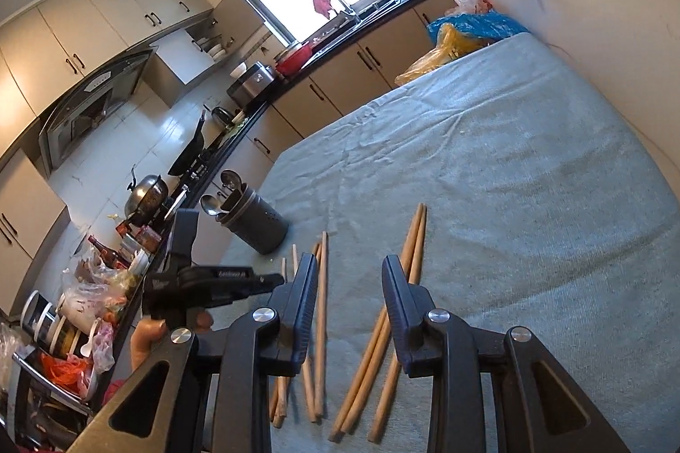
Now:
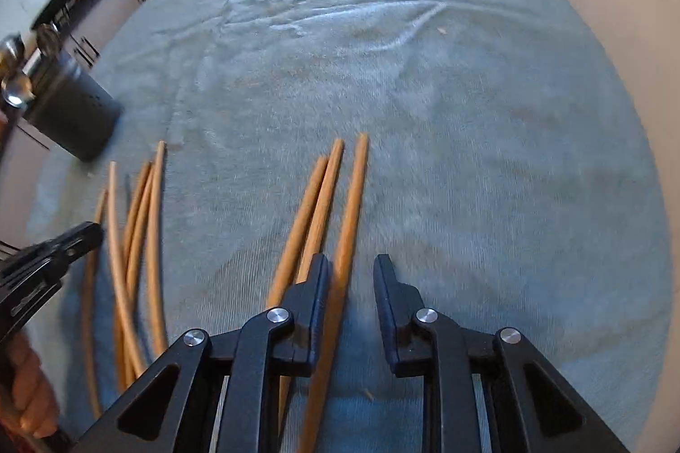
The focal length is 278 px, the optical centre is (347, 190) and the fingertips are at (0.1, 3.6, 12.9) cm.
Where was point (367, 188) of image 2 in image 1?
[429, 225]
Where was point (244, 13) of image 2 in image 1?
[357, 156]
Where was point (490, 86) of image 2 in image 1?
[491, 151]
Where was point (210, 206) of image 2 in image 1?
[356, 254]
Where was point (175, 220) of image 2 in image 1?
[336, 266]
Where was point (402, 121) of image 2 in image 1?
[444, 189]
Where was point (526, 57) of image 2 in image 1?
[514, 120]
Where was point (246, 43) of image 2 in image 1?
[363, 174]
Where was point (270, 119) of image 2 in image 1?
[383, 208]
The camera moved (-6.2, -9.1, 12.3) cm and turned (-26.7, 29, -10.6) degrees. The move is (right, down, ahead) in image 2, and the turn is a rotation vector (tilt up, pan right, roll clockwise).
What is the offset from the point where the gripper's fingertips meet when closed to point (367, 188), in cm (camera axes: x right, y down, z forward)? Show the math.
Same point in image 1: (429, 225)
Lens distortion: small
Without the rotation = (429, 225) rotated by (26.7, -29, 10.6) degrees = (288, 91)
Shift in y = 91 − 188 = -97 px
Pixels from centre = 91 − 190 = -99 px
Depth = (focal length × move down − pixels from centre × move ahead) ÷ shift = (278 × (-9.1) − (-99) × 12.3) ÷ (-97) = (-2529.8 − (-1217.7)) ÷ (-97) = -1312.1 ÷ (-97) = 13.5 cm
Right of the camera = (x − centre x) × depth ÷ focal length = (367 − 347) × 13.5 ÷ 278 = 1.0 cm
Down from the camera = (y − centre y) × depth ÷ focal length = (188 − 190) × 13.5 ÷ 278 = -0.1 cm
Offset = (right, down, depth) − fingertips = (1.0, -0.1, 13.5) − (0.1, 3.6, 12.9) = (0.9, -3.7, 0.6) cm
Between the fingers? no
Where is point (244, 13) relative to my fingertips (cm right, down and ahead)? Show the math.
Same point in image 1: (357, 156)
Lens distortion: too large to triangulate
Depth ≈ 22.2 cm
Right of the camera ≈ -10.3 cm
Down from the camera ≈ -17.8 cm
Offset = (right, down, depth) − fingertips = (-10.3, -17.8, 22.2) − (0.1, 3.6, 12.9) = (-10.4, -21.4, 9.3) cm
Between the fingers? no
